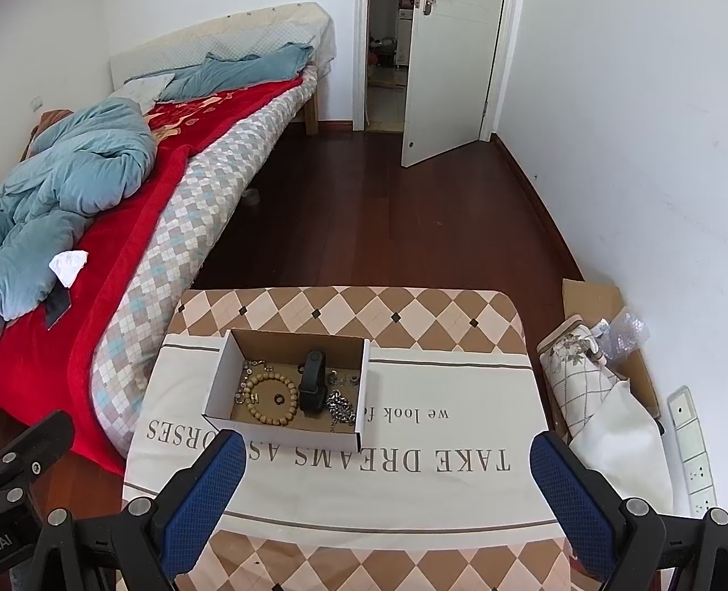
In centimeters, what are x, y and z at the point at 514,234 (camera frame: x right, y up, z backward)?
(67.1, 29.1, -142.5)

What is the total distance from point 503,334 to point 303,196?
1.31 metres

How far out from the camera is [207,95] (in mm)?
1482

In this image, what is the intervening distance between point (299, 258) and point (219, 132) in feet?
1.85

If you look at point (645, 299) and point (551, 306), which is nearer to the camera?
point (645, 299)

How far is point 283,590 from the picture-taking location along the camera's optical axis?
10.33 inches

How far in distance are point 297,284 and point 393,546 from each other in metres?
0.98

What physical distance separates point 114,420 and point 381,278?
0.96 m

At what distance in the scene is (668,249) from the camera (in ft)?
2.15

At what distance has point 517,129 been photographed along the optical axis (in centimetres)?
171.6

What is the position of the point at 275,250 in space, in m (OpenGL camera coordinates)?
(-0.349, 0.180, -1.319)

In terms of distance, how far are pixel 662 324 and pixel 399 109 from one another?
2.57 metres

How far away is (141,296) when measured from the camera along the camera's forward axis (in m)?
0.53

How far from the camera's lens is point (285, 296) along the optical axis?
0.55 m

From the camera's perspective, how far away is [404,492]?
0.34 meters

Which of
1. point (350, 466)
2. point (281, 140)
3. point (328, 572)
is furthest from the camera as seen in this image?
point (281, 140)

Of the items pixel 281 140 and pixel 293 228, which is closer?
pixel 293 228

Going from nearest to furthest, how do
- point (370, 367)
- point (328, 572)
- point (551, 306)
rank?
1. point (328, 572)
2. point (370, 367)
3. point (551, 306)

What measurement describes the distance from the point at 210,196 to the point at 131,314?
15.18 inches

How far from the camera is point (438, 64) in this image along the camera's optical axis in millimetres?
1445

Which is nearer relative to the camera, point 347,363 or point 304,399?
point 304,399

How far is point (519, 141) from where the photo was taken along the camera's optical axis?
170.3cm

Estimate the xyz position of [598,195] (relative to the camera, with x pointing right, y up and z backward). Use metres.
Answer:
(0.838, 0.392, -0.999)
